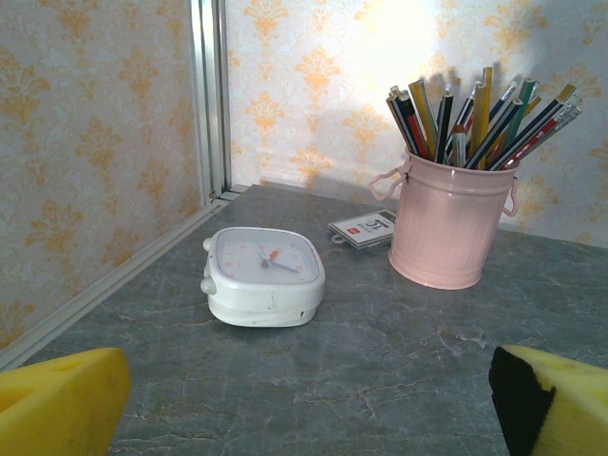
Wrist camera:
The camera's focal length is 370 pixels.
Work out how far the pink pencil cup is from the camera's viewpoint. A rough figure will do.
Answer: approximately 12 in
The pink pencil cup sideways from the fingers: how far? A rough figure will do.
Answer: 5 in right
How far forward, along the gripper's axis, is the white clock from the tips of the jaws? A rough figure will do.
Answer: approximately 7 in
